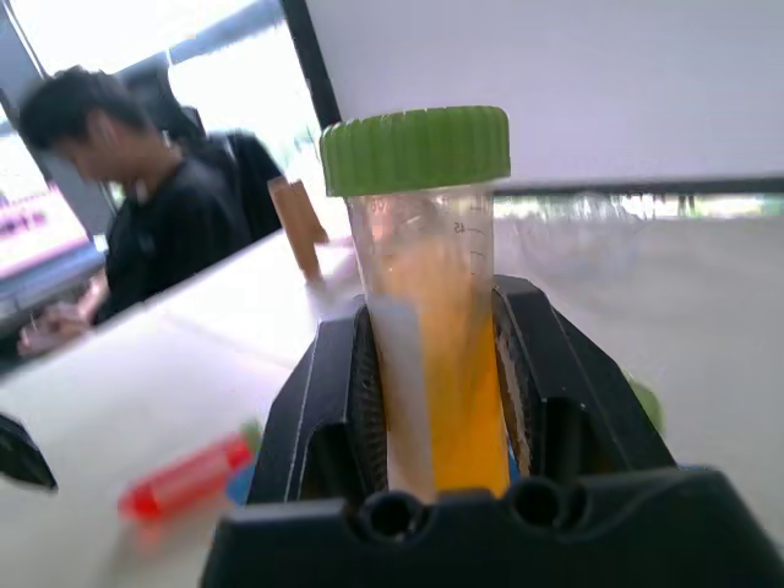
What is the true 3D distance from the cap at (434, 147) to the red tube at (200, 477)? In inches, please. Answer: 13.2 inches.
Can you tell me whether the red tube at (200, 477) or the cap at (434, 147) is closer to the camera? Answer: The cap.
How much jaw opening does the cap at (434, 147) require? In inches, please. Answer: 0.5 inches.
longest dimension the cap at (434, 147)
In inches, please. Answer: 1.2 inches.
